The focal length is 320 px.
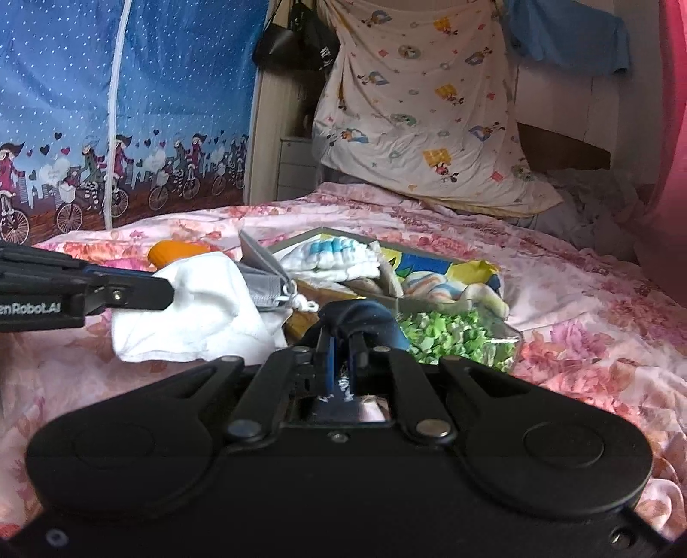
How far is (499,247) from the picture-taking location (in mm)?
852

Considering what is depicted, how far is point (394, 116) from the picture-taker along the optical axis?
1428 mm

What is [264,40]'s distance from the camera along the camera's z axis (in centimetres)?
128.2

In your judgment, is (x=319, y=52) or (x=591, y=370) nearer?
(x=591, y=370)

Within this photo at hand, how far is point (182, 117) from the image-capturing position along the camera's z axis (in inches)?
40.59

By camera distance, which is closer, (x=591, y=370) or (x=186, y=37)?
(x=591, y=370)

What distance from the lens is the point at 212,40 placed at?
102.1 cm

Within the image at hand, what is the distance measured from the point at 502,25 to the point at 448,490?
7.505 feet

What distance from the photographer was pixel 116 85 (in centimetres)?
71.7

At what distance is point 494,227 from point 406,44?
134.8 centimetres

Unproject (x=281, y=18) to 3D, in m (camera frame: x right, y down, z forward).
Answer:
(-0.387, -1.474, 1.370)

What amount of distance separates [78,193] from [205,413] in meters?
1.09

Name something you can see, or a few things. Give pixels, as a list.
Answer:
- dark blue sock [365, 315]
- shallow box [429, 262]

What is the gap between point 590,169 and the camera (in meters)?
1.29

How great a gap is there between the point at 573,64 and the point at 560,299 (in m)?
1.76

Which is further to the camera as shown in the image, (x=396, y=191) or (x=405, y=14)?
(x=405, y=14)

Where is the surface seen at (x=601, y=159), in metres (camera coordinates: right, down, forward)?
(1.516, -0.691, 1.373)

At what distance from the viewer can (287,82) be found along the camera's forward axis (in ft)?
5.34
